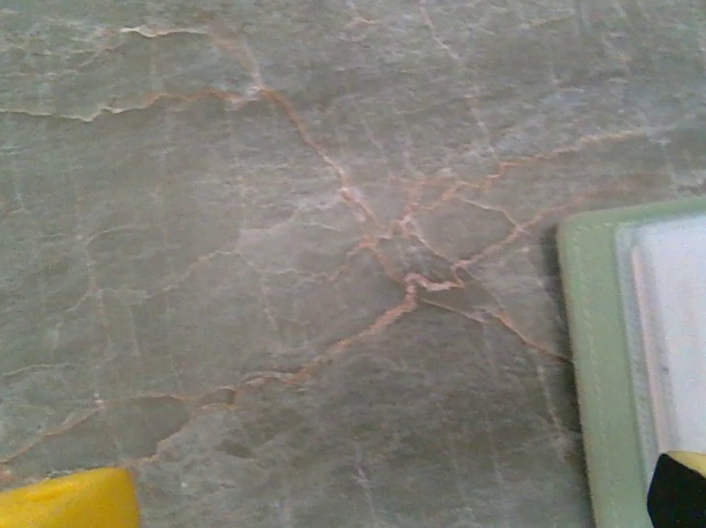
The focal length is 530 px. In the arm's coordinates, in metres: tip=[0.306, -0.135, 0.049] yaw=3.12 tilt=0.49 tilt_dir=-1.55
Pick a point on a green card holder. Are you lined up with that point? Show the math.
Green card holder: at (585, 235)
Spot straight below the gripper: (397, 429)
Offset right in the picture ≈ 0.048 m
Offset up in the picture ≈ 0.048 m
Picture right, in the arm's axes = (cos(yaw), sin(yaw)) = (cos(3.12), sin(3.12)) = (-1.000, 0.022)
Picture up, in the arm's axes = (-sin(yaw), cos(yaw)) = (-0.022, -1.000)
Move = offset right · picture right + offset up · picture up = 0.048 · (-1.000, 0.022) + 0.048 · (-0.022, -1.000) = (-0.049, -0.047) m
New position = tip + move = (0.306, -0.135) + (-0.049, -0.047) = (0.257, -0.182) m
Length of the move = √((-0.049)² + (-0.047)²) = 0.068 m
Lined up (within 0.02 m)? 0.068 ≥ 0.02, so no
